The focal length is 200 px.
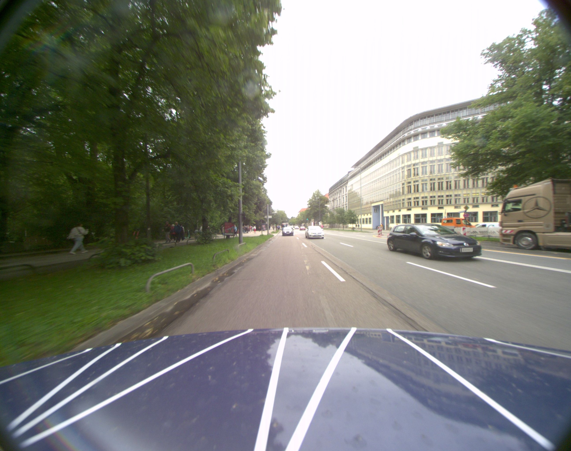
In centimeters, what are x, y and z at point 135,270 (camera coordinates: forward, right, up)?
(657, -495, -140)

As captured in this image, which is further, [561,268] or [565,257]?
[565,257]

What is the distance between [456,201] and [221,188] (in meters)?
47.0

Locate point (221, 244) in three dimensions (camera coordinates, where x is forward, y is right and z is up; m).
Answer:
(15.10, -4.87, -1.26)

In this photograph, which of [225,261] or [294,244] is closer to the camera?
[225,261]

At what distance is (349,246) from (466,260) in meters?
7.35

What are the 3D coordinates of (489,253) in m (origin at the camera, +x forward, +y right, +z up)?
(10.98, 11.11, -1.42)

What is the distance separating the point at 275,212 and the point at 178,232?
37444mm

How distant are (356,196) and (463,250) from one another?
61.4 meters

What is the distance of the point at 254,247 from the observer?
13593 mm

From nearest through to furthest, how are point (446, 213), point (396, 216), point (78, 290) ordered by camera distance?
1. point (78, 290)
2. point (446, 213)
3. point (396, 216)

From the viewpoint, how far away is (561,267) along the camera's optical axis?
721cm

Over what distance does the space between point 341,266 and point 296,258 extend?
284 centimetres

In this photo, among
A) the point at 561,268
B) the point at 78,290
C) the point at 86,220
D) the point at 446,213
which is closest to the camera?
the point at 78,290

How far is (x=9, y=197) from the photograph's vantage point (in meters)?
10.9

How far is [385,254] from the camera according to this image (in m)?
10.9

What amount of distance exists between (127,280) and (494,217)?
5081 centimetres

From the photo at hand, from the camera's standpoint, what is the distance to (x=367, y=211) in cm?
6264

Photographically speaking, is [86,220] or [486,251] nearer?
[486,251]

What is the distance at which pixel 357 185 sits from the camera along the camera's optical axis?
70520 millimetres

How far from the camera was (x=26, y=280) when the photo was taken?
553cm

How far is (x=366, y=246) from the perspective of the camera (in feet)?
49.6

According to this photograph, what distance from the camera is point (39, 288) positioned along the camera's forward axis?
198 inches
